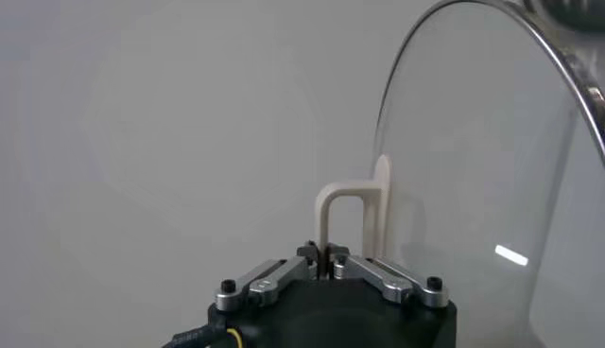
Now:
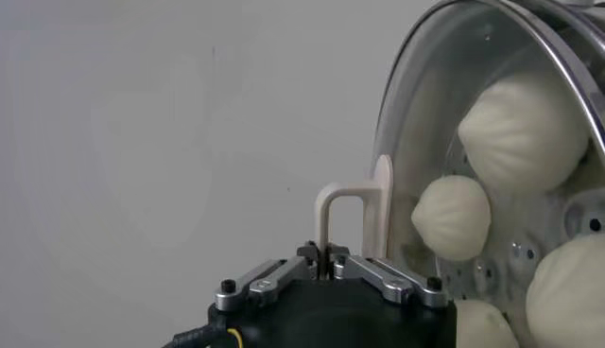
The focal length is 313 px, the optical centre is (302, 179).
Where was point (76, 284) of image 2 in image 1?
[137, 110]
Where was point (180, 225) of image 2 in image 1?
[246, 42]
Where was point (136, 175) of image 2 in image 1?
out of view
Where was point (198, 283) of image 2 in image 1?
[264, 114]
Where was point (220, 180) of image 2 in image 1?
out of view
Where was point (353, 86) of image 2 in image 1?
out of view
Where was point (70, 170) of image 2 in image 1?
out of view
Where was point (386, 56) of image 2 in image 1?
out of view
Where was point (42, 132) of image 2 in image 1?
out of view
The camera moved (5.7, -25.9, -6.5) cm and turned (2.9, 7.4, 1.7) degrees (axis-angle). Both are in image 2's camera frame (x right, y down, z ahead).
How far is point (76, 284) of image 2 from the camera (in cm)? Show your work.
Same point in image 1: (137, 110)
Lens distortion: small
With the camera's turn undone = (137, 110) rotated by (-2.9, -7.4, -1.7) degrees = (81, 127)
Parallax in y = 127 − 284 = -157 px
Pixels from centre = 127 − 179 = -52 px
Depth = (focal length × move down − pixels from centre × move ahead) / parallax = (313 × (-25.9) − (-52) × (-6.5)) / (-157) = (-8106.7 − 338) / (-157) = -8444.7 / (-157) = 53.8 cm
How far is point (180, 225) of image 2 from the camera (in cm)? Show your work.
Same point in image 1: (246, 42)
Lens distortion: small
With the camera's turn undone = (246, 42) rotated by (-2.9, -7.4, -1.7) degrees = (201, 59)
Parallax in y = 59 − 225 = -166 px
Pixels from centre = 59 − 179 = -120 px
Depth = (focal length × move down − pixels from centre × move ahead) / parallax = (313 × (-25.9) − (-120) × (-6.5)) / (-166) = (-8106.7 − 780) / (-166) = -8886.7 / (-166) = 53.5 cm
